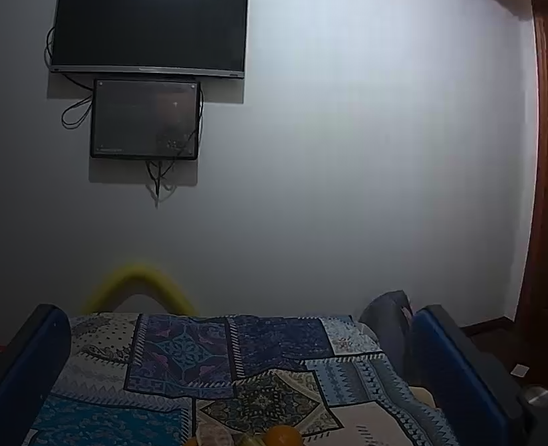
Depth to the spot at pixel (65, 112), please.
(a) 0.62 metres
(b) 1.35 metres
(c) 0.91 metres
(b)
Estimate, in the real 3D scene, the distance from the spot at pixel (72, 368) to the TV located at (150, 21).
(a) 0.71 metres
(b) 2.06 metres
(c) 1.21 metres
(c)
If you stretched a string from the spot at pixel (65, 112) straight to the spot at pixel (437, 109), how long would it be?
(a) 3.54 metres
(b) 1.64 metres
(b)
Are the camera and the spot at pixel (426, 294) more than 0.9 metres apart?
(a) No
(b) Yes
(b)
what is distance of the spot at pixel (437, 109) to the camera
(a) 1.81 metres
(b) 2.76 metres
(a)
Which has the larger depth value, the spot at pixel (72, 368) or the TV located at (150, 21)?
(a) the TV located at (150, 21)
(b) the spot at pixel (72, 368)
(a)
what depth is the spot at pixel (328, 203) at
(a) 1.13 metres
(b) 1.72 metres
(b)
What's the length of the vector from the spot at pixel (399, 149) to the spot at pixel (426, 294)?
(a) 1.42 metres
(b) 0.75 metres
(b)
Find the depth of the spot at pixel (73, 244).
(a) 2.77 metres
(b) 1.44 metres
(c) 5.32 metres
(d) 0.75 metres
(b)
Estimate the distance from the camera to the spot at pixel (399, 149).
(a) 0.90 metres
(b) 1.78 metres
(b)
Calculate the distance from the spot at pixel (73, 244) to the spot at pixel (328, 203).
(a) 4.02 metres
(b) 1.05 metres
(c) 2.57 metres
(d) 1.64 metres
(b)
